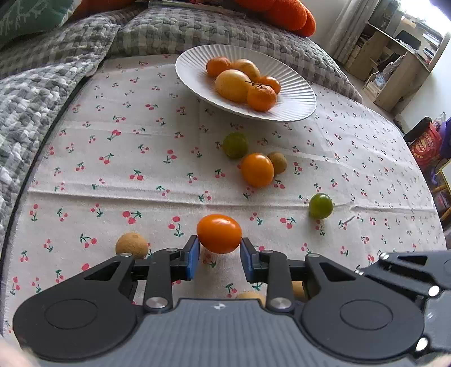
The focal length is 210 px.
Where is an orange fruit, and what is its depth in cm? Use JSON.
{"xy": [257, 168], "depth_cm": 20.1}
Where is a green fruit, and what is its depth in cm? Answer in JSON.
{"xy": [235, 145], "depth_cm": 21.7}
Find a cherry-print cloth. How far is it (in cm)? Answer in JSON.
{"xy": [134, 157], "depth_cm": 20.6}
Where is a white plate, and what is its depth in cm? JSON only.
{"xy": [296, 100], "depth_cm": 27.4}
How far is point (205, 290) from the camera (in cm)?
15.6
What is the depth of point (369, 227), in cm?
22.5
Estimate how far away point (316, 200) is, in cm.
20.3
